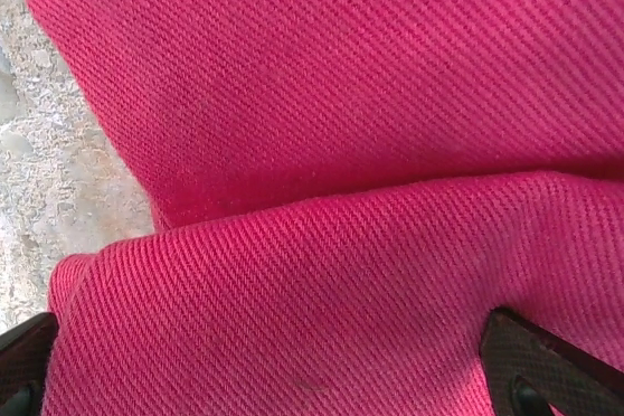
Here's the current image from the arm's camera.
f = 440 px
### To aim at the pink cloth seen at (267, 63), where should the TCP go, across and up or down? Report lengths in inches.
0.0 inches to the left / 2.2 inches up

### How far is the pink cloth beyond where the jaws currently end, along the gripper axis? Report lengths in inches.
0.7 inches

